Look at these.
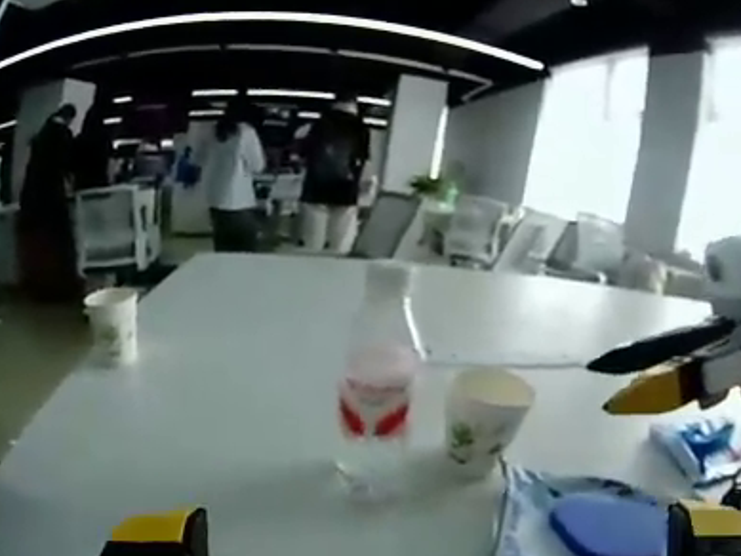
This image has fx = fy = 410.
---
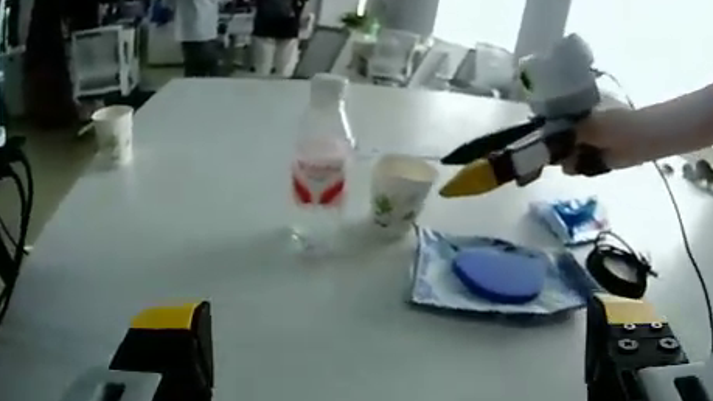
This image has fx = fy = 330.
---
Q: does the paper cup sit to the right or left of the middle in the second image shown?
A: Left.
